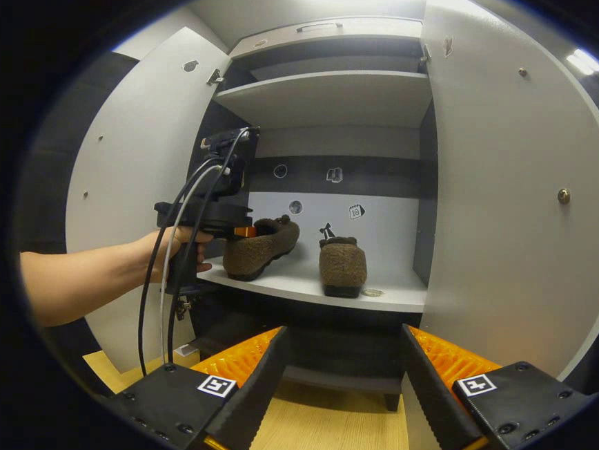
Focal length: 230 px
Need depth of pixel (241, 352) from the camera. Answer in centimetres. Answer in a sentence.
I'd say 10.4 cm.
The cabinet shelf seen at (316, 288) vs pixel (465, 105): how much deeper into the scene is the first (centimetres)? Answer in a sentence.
The cabinet shelf seen at (316, 288) is 19.1 cm farther back.
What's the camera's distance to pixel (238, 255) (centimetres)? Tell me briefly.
Roughly 37.5 cm.
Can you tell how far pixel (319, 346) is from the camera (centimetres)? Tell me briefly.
Looks like 41.4 cm.
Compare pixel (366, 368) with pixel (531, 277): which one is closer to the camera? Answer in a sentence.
Pretty sure it's pixel (531, 277).
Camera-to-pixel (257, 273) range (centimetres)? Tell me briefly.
About 39.2 cm.
